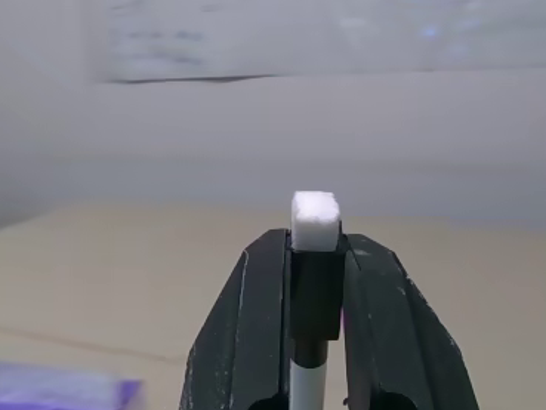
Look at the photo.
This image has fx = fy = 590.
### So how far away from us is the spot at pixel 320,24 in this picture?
1.30m

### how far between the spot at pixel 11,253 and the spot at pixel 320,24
0.80m

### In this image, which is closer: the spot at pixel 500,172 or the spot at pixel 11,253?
The spot at pixel 11,253

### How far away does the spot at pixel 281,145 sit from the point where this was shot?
1.40m

